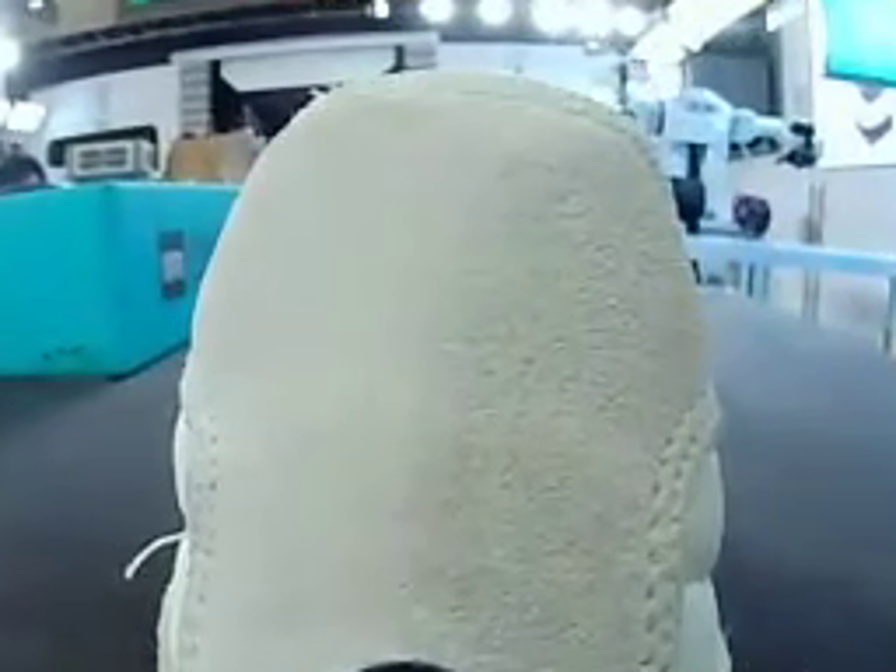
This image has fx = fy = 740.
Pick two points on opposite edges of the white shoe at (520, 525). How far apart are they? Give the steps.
Actual span: about 6.3 cm
Edges: (181, 502), (719, 539)
Span in pixels = sqrt((719 - 181)^2 + (539 - 502)^2) = 539 px
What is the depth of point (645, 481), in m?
0.08
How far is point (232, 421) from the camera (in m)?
0.08
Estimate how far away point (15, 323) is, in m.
0.48
